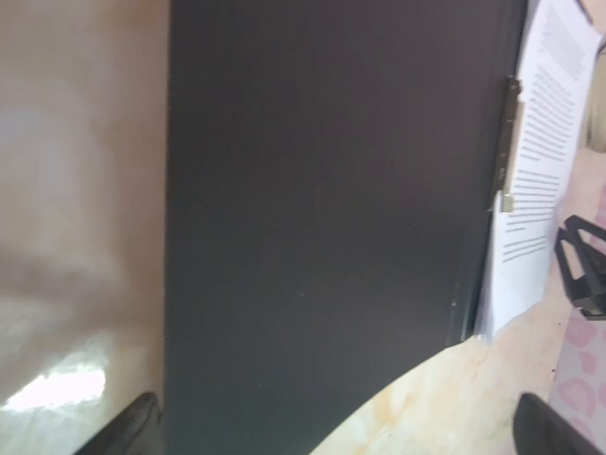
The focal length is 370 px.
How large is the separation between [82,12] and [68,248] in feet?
0.185

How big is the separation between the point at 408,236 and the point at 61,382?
157mm

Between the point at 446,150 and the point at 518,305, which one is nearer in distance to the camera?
the point at 446,150

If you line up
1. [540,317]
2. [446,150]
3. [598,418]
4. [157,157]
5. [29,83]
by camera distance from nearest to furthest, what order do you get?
[29,83] < [157,157] < [446,150] < [540,317] < [598,418]

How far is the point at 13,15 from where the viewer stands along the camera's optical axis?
86 millimetres

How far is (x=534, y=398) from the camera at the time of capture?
0.277ft

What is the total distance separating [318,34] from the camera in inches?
5.10

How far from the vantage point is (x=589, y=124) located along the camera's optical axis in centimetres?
46.8

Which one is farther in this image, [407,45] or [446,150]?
[446,150]

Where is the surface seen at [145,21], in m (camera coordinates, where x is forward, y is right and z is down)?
(0.102, -0.042, -0.053)

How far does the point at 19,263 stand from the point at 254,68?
80 millimetres

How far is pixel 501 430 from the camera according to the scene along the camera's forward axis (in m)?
0.460

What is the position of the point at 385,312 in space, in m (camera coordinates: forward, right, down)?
(0.206, 0.047, 0.044)

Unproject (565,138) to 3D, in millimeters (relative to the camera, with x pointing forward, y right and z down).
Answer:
(396, 309, -97)

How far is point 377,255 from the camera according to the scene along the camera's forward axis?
18.1cm

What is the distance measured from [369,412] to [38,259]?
0.636ft

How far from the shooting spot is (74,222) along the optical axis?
0.103m

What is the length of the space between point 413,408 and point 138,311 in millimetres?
223

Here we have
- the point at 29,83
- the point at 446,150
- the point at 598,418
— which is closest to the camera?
the point at 29,83

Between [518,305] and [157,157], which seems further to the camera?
[518,305]

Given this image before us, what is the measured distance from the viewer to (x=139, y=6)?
3.94 inches

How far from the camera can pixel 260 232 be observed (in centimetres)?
13.1

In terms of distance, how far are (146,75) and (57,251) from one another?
5.0 cm
